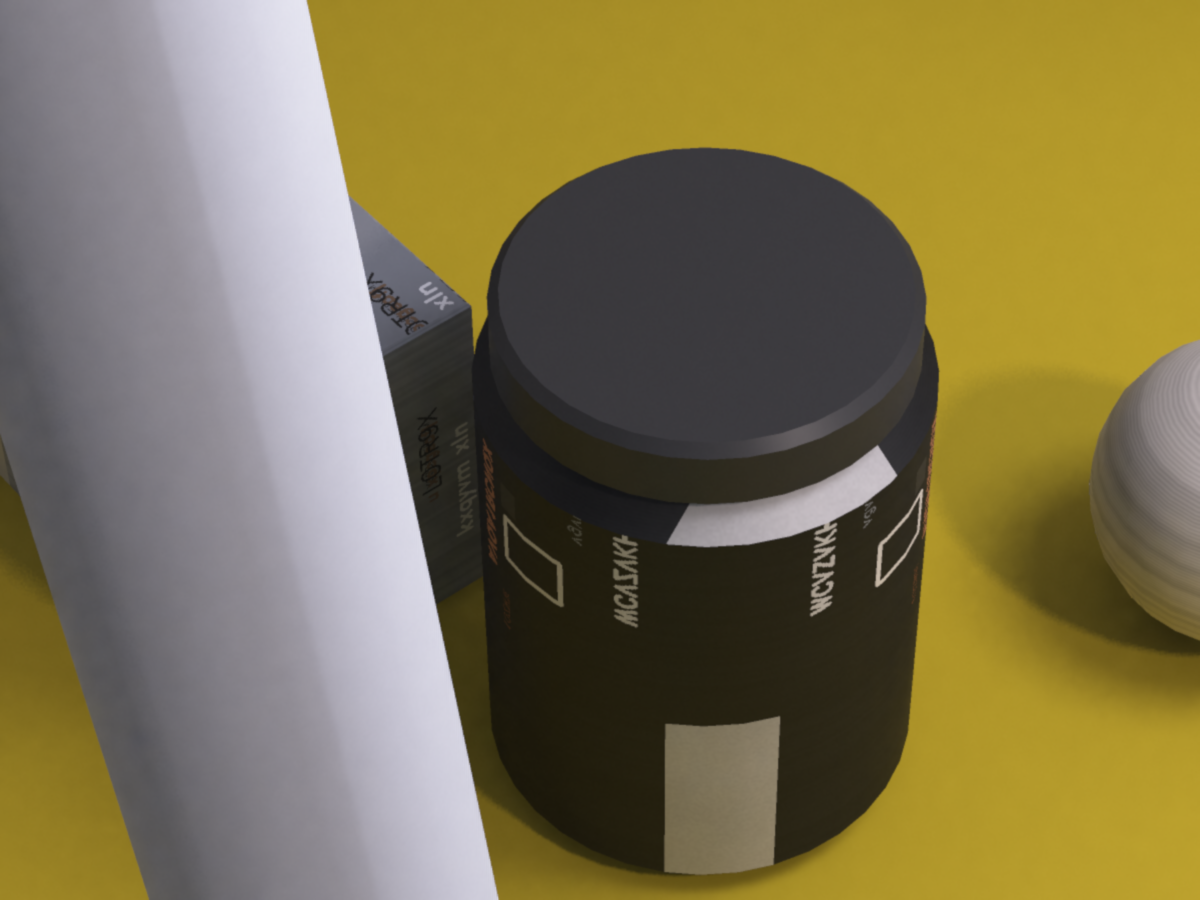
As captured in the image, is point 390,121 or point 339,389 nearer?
point 339,389

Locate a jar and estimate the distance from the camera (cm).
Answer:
[703, 505], 57.5 cm

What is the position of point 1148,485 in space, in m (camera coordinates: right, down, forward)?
(0.104, 0.007, 0.654)

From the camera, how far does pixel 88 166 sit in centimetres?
31.2

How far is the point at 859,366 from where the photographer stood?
1.889 ft

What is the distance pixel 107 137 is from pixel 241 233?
19 millimetres

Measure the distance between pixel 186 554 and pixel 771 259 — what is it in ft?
0.86

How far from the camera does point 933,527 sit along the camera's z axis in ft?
2.33

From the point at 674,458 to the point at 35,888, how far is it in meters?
0.17

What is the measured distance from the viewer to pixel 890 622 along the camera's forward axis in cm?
61.7

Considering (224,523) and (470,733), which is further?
(470,733)

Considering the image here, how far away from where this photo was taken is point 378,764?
1.227 ft

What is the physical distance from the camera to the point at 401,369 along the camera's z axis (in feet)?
2.11

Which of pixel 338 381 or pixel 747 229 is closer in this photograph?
pixel 338 381

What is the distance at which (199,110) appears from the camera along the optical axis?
0.31m

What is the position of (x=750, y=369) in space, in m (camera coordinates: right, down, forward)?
(0.025, -0.013, 0.575)

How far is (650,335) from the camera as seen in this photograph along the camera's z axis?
1.906 ft
